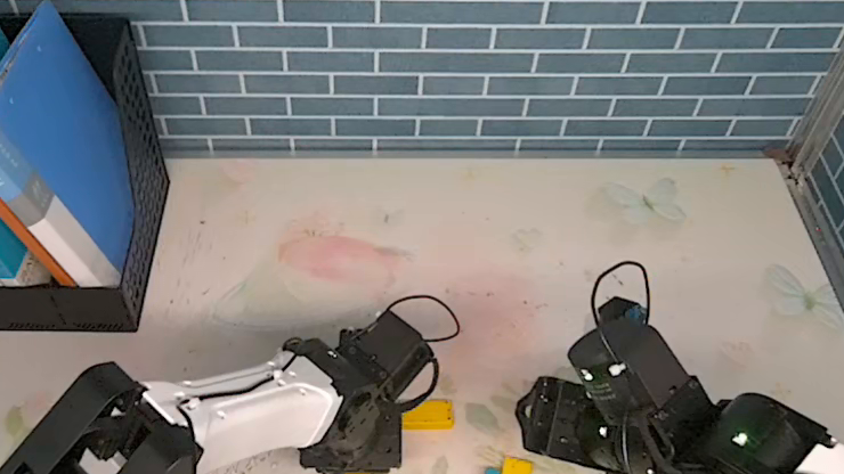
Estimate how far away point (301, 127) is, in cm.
124.1
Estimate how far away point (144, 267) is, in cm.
109.2
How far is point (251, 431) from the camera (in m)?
0.584
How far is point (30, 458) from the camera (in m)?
0.509
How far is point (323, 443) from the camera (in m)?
0.681
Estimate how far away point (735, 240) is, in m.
1.160
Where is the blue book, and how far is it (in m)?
(51, 120), 0.979 m
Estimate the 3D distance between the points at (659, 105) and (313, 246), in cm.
54.1
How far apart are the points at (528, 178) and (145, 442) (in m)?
0.849
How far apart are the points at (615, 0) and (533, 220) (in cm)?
31.0
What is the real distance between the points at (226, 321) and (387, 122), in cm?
38.2
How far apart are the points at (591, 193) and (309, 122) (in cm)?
42.2
